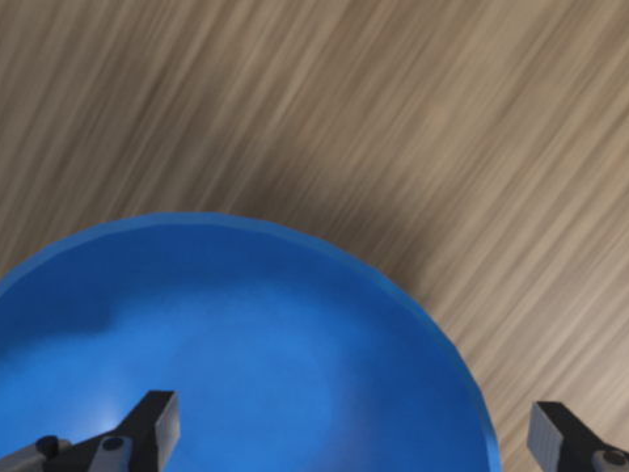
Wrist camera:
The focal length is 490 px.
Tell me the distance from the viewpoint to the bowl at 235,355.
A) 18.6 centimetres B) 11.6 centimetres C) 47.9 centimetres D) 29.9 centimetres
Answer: A
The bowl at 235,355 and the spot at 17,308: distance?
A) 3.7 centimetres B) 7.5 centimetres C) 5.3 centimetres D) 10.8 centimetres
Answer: B
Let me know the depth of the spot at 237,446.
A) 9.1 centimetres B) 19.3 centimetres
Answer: B
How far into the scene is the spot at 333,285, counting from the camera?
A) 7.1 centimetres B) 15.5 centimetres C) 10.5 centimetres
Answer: B
